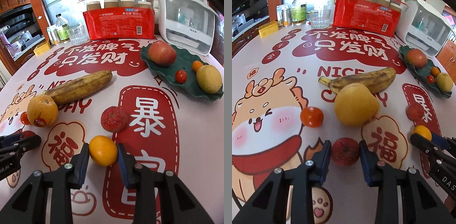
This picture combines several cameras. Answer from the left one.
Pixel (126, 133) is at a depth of 13.9 cm.
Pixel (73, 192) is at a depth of 9.7 cm.
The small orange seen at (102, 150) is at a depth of 10.1 cm.
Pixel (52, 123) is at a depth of 14.2 cm.
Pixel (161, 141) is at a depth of 12.8 cm.
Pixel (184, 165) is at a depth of 10.3 cm.
